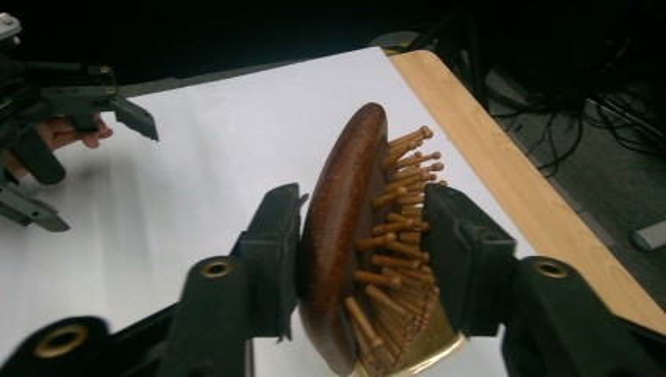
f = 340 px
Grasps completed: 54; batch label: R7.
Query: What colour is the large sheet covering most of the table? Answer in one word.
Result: White
Query: Answer this for the image: the spot at pixel x=95, y=187 closer to the camera than the spot at pixel x=635, y=88?
Result: yes
Query: depth from camera for the spot at pixel x=54, y=228
Reply in plain English.
Result: Roughly 226 millimetres from the viewpoint.
Query: Let me check the distance from the wooden hairbrush @ x=346, y=236 to the spot at pixel x=173, y=71. Reply in plain English.
Result: 1360 millimetres or so.
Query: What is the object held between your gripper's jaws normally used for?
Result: It is normally used for brushing and detangling hair.
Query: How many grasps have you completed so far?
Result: 54 grasps
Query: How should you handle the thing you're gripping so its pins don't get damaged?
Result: Hold it firmly by its solid wooden back and avoid pressing hard on the pins.
Query: Pick the farther one: the spot at pixel x=173, y=71 or the wooden hairbrush @ x=346, y=236. Reply in plain English.
Result: The spot at pixel x=173, y=71 is the farther one.
